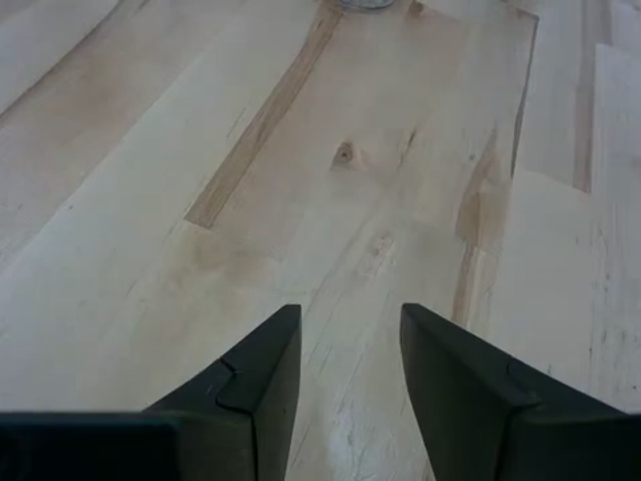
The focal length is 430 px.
How far from the camera would you say the surface at <12, 405> is? Reply in plain English. The surface at <12, 405> sits 13.1 cm from the camera.
How far from the camera would you say the surface at <2, 136> is? Reply in plain English. The surface at <2, 136> sits 17.8 cm from the camera.
How far from the camera would you say the surface at <74, 401> is? Reply in plain English. The surface at <74, 401> sits 13.5 cm from the camera.
How far from the camera would you say the surface at <554, 59> is? Reply in plain English. The surface at <554, 59> sits 28.8 cm from the camera.
How far from the camera would you say the surface at <155, 357> is? Reply in plain English. The surface at <155, 357> sits 14.6 cm from the camera.
